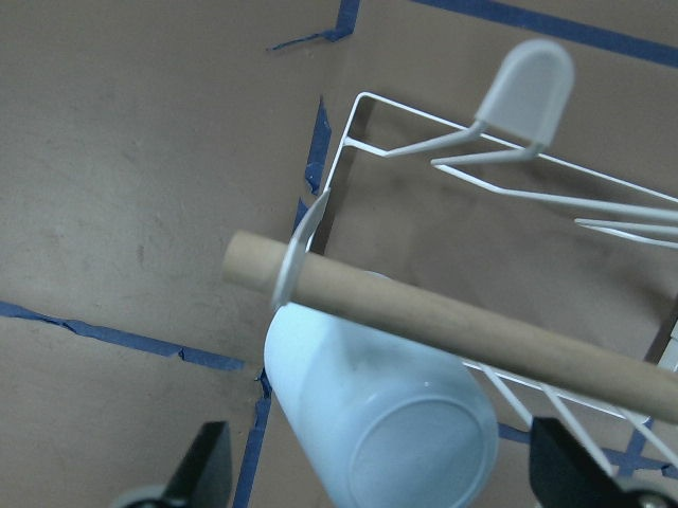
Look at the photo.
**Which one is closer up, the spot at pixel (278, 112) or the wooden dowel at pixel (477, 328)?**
the wooden dowel at pixel (477, 328)

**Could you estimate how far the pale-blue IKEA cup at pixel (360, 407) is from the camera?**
about 5.7 inches

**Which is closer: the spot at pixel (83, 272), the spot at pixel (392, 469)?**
the spot at pixel (392, 469)

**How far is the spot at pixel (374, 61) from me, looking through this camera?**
about 10.7 inches

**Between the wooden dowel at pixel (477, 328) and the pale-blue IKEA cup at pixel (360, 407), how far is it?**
about 1.8 inches

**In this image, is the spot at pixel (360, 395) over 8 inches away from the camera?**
no

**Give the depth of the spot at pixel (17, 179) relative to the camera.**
about 11.6 inches

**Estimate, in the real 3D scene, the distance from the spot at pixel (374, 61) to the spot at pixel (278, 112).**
about 2.4 inches

